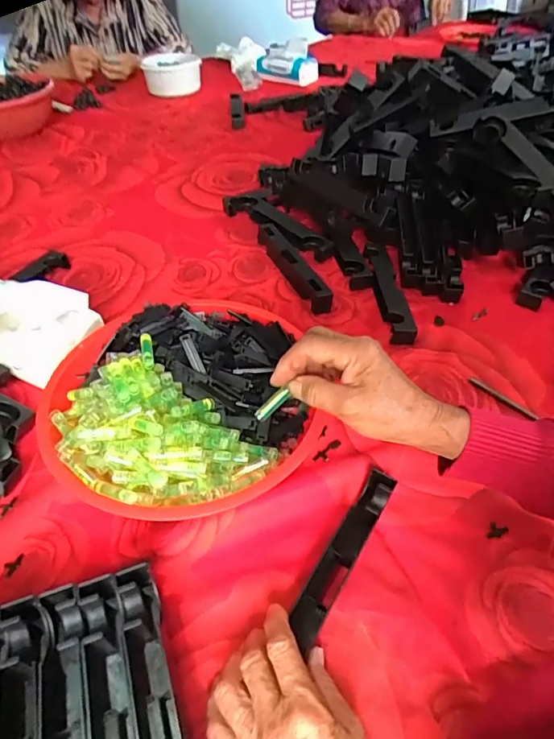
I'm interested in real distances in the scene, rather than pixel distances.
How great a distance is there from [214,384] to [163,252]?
1.181ft

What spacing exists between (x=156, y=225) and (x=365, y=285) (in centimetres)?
38.9

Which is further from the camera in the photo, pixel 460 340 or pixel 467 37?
pixel 467 37

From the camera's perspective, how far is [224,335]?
46.5 cm

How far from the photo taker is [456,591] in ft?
1.212

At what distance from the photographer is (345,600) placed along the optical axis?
0.363 metres

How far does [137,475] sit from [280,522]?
134 mm

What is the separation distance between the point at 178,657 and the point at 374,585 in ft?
0.510

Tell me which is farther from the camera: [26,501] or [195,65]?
[195,65]

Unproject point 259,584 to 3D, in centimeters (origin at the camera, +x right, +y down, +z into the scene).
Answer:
(-1.4, 17.0, 37.1)

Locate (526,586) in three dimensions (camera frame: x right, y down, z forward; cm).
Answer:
(20.0, 17.4, 37.6)

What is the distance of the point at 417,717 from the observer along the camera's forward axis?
1.023 ft

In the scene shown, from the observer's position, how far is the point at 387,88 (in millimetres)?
827

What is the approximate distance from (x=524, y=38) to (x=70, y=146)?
1.304 meters

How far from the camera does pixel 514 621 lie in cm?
36.0

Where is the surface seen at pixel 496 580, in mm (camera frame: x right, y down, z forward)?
(177, 170, 377)

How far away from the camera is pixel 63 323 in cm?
50.2

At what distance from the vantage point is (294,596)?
36.8 cm

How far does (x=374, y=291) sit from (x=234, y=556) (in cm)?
40.7

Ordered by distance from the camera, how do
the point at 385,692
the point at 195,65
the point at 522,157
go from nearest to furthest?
the point at 385,692, the point at 522,157, the point at 195,65

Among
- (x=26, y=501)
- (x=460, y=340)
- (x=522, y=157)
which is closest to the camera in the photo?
(x=26, y=501)

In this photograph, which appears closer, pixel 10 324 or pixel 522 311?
pixel 10 324

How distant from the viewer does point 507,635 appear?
353mm
